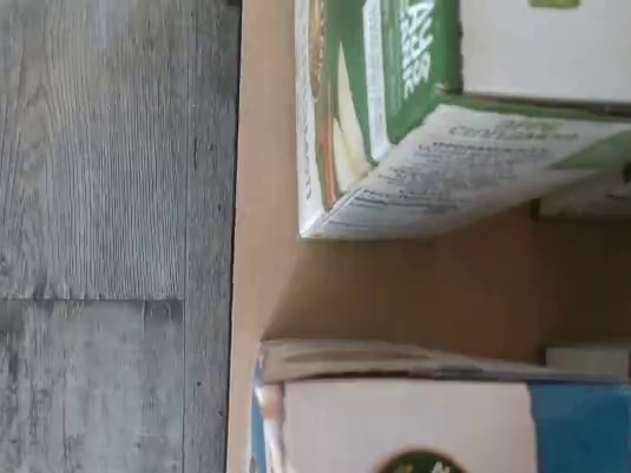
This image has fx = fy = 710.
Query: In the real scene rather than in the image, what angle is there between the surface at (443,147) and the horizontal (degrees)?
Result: 90
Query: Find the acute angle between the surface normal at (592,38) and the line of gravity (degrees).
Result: 4
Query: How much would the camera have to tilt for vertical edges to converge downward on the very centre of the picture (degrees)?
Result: 10
